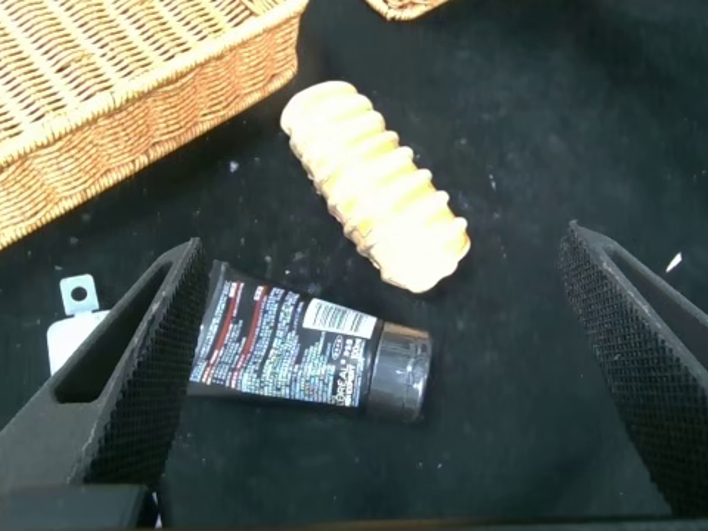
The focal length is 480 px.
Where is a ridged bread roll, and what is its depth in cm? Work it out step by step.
Pixel: (404, 229)
Edges: (298, 94), (445, 275)
Span in the image = sqrt((445 - 298)^2 + (275 - 94)^2) = 233 px
Actual span: about 14.3 cm
Distance = focal length * actual span / span in the image = 480 * 14.3 / 233 = 29.5 cm
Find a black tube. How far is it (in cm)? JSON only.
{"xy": [289, 347], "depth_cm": 24.3}
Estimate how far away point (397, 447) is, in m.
0.263
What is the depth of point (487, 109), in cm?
35.9
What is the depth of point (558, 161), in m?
0.355
